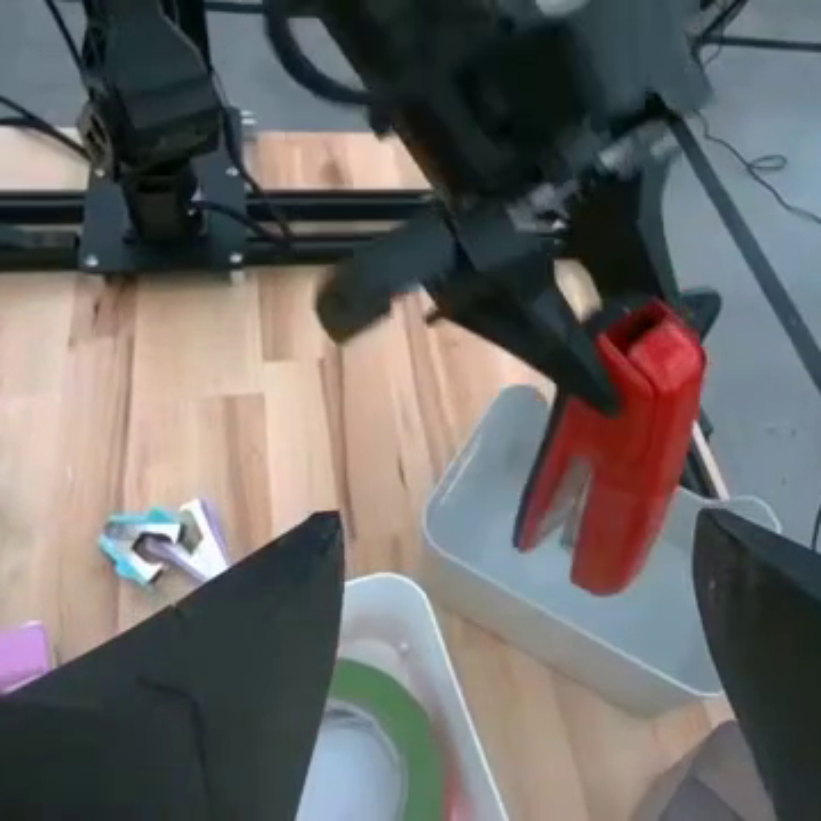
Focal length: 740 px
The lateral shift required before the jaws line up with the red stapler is 5.4 centimetres to the right.
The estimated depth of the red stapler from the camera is 29.3 centimetres.
